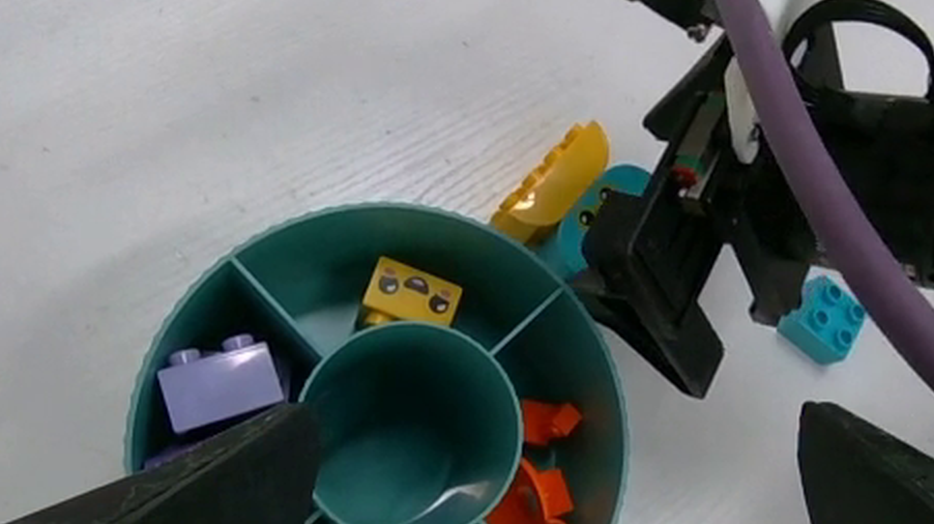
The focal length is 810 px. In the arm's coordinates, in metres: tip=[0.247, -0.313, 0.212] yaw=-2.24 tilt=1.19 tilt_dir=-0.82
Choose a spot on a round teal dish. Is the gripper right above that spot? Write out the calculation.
Round teal dish: at (290, 288)
Spot straight below the gripper: (413, 493)
Offset right in the image ~ -0.050 m
Offset up in the image ~ 0.068 m
Image right, in the arm's axes = (cos(yaw), sin(yaw)) = (cos(-2.24), sin(-2.24)) = (-0.620, -0.784)
Image up, in the arm's axes = (-sin(yaw), cos(yaw)) = (0.784, -0.620)
Move = offset right * image right + offset up * image up = -0.050 * (-0.620, -0.784) + 0.068 * (0.784, -0.620) = (0.084, -0.003) m
Goal = tip + move = (0.247, -0.313) + (0.084, -0.003) = (0.331, -0.316) m
Distance to move = sqrt(0.084**2 + (-0.003)**2) = 0.084 m
Lined up (within 0.02 m)? 0.084 >= 0.02, so no
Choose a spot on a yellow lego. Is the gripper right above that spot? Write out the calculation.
Yellow lego: at (570, 166)
Spot straight below the gripper: (413, 493)
Offset right in the image ~ 0.059 m
Offset up in the image ~ 0.140 m
Image right, in the arm's axes = (cos(yaw), sin(yaw)) = (cos(-2.24), sin(-2.24)) = (-0.620, -0.784)
Image up, in the arm's axes = (-sin(yaw), cos(yaw)) = (0.784, -0.620)
Move = offset right * image right + offset up * image up = 0.059 * (-0.620, -0.784) + 0.140 * (0.784, -0.620) = (0.073, -0.133) m
Goal = tip + move = (0.247, -0.313) + (0.073, -0.133) = (0.320, -0.446) m
Distance to move = sqrt(0.073**2 + (-0.133)**2) = 0.152 m
Lined up (within 0.02 m)? 0.152 >= 0.02, so no
